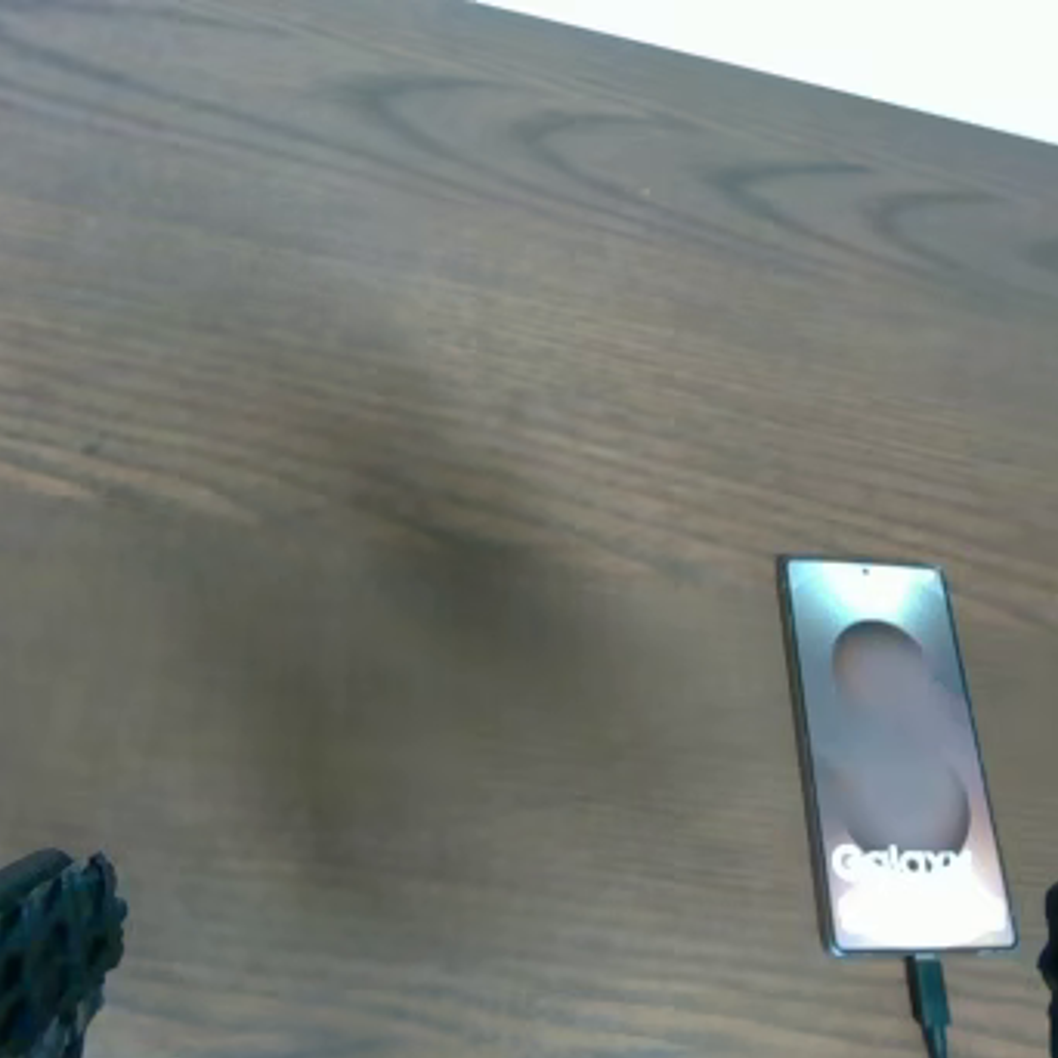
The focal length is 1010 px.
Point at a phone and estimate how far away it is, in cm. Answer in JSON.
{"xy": [895, 774], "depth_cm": 40.1}
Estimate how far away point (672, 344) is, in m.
0.483
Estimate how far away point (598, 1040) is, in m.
0.337
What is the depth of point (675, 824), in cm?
37.7
